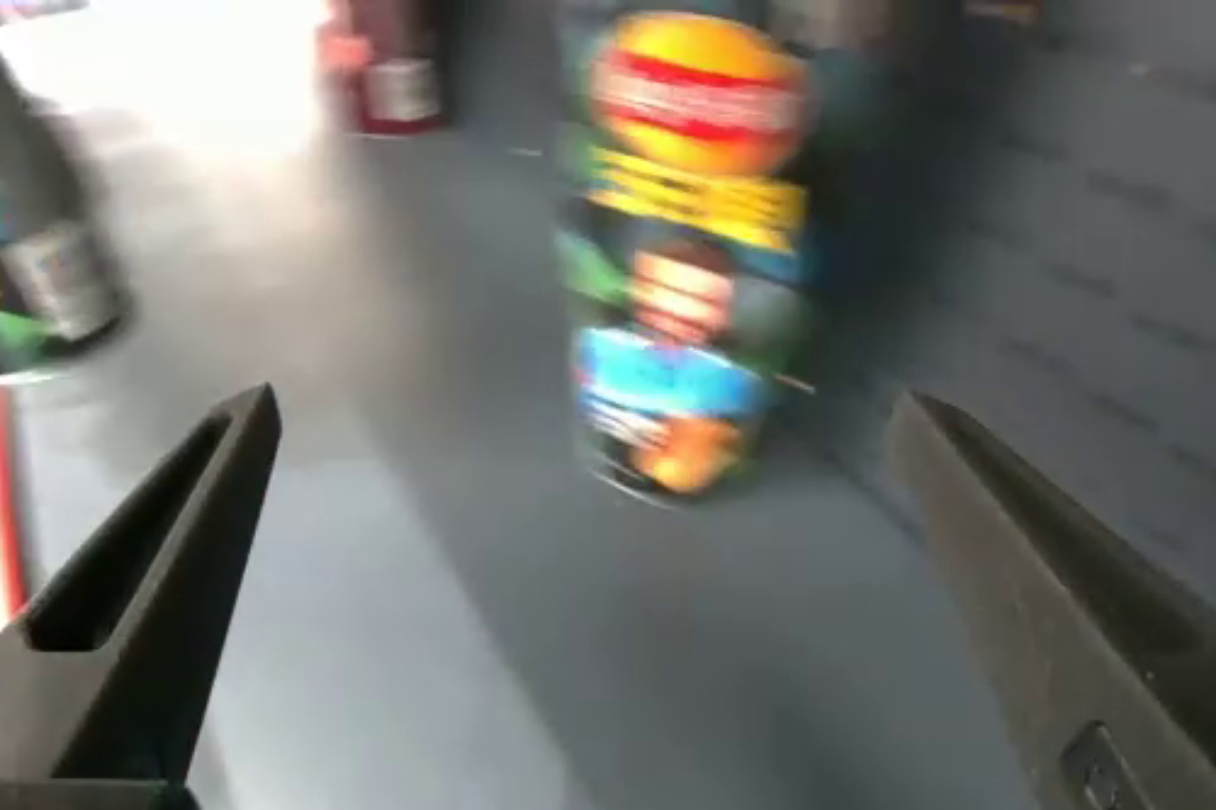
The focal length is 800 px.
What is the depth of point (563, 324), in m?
0.41
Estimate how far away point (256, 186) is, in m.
0.50
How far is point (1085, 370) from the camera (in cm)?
22.1
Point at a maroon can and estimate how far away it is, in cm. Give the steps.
Location: (378, 35)
Opposite edges: (324, 68), (438, 68)
Apparent span = 438 - 324 = 114 px
Real span ≈ 7.0 cm
Distance = focal length · real span / apparent span = 800 · 7.0 / 114 = 49.1 cm
